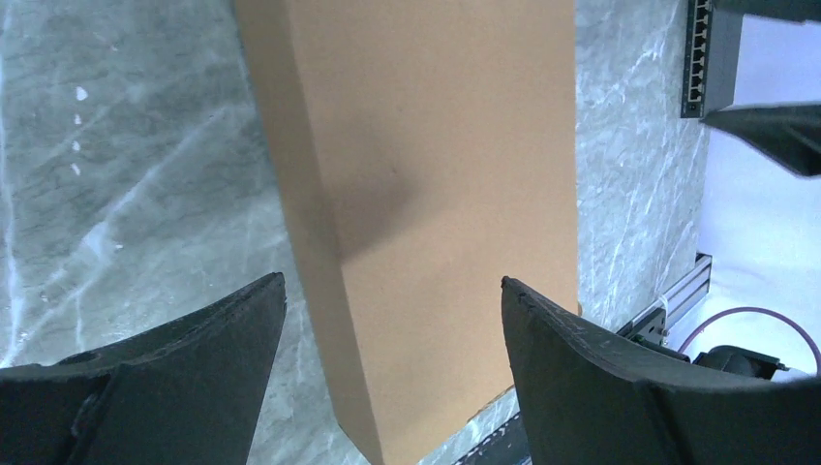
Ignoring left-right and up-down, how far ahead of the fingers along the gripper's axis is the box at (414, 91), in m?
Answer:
0.087
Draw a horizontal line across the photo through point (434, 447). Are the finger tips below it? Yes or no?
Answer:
no
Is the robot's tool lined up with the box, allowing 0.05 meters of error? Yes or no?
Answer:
yes
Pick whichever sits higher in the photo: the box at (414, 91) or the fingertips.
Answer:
the box at (414, 91)
